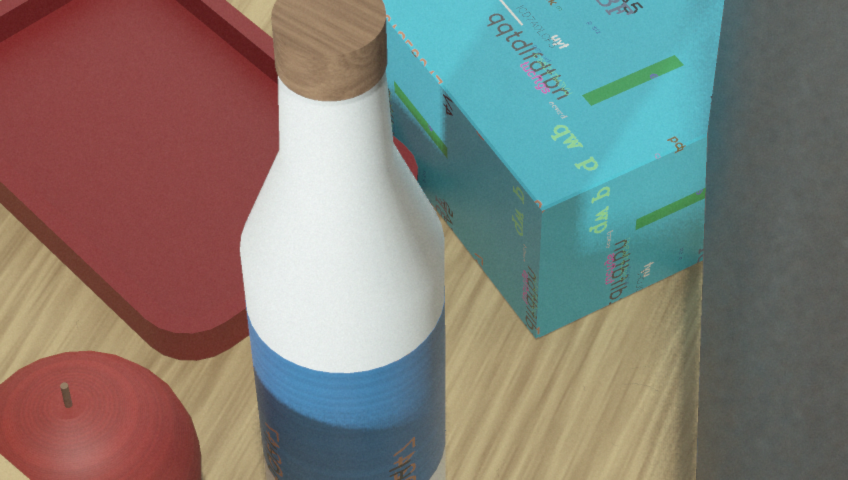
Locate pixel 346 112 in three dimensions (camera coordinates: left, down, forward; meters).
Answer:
(0.021, -0.034, 0.584)

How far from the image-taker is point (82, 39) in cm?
89.4

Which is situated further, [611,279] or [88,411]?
[611,279]

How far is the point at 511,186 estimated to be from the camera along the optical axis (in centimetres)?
75.8

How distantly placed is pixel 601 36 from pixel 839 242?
0.500m

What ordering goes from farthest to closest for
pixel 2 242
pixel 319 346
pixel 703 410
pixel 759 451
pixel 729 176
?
1. pixel 2 242
2. pixel 319 346
3. pixel 703 410
4. pixel 729 176
5. pixel 759 451

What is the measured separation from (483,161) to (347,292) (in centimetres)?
16.1

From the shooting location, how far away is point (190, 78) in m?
0.879

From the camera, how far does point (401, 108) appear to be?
0.826 metres

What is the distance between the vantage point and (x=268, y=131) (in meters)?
0.860

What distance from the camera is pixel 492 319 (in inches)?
31.63

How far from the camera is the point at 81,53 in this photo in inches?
35.00

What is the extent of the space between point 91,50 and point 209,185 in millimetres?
90

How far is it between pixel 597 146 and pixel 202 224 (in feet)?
0.530

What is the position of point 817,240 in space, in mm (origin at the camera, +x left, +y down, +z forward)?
(-59, 0, 329)

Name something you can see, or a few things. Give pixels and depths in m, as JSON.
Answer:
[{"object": "bottle", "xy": [343, 266], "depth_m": 0.618}]

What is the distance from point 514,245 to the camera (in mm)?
778

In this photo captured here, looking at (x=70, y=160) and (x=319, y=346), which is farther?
(x=70, y=160)
